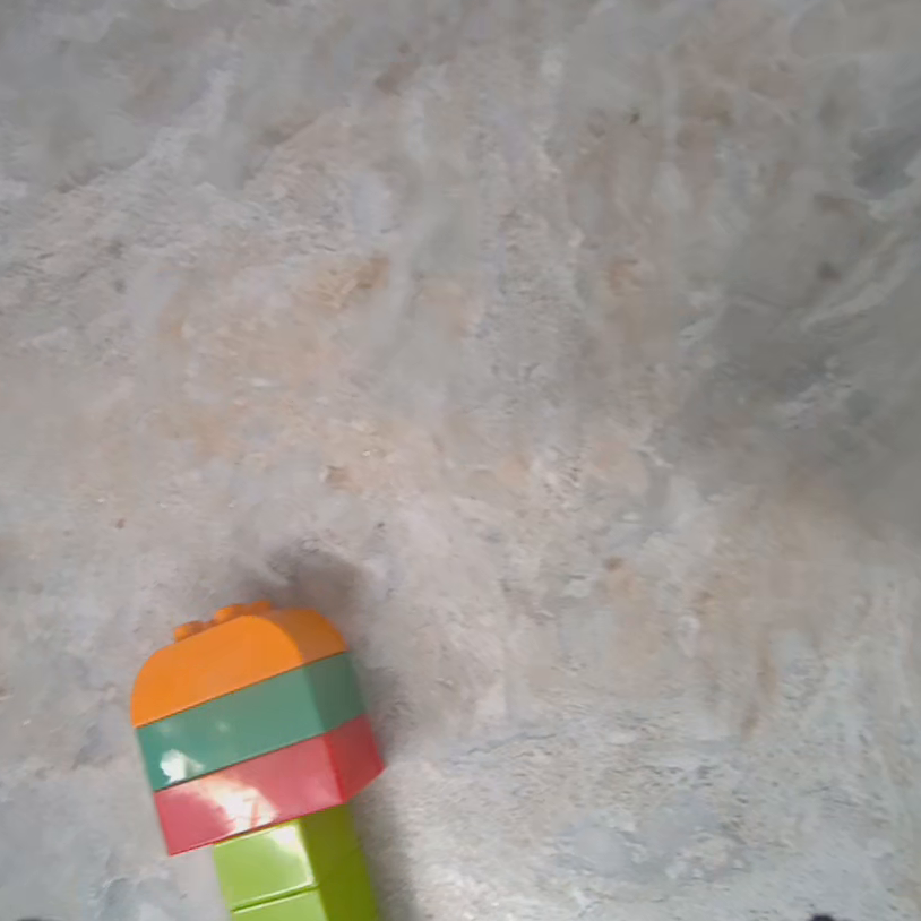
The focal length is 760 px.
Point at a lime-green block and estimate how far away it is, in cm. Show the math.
Position in the image: (268, 862)
Edge pixels: (218, 879), (356, 837)
Size in pixels = √((356 - 218)² + (879 - 837)²) = 144 px
Real size ≈ 4.3 cm
Depth = focal length · real size / size in pixels = 760 · 4.3 / 144 = 22.7 cm
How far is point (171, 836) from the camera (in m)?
0.232
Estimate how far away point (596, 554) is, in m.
0.230
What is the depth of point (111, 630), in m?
0.287
